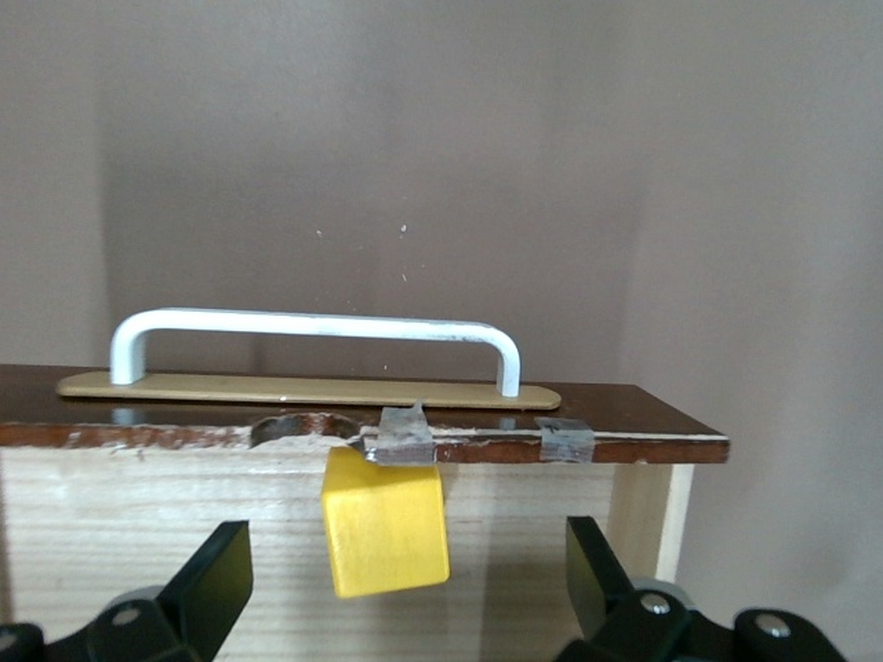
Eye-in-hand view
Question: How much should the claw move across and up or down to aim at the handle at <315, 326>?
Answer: Move 41 mm left and 56 mm up.

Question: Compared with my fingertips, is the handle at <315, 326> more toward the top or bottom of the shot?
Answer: The handle at <315, 326> is nearer the top of the shot than the fingertips.

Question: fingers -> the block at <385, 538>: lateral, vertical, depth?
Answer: Go 13 mm left, 30 mm down and 51 mm forward.

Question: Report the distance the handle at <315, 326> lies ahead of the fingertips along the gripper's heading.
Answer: Roughly 59 mm ahead of the tips.

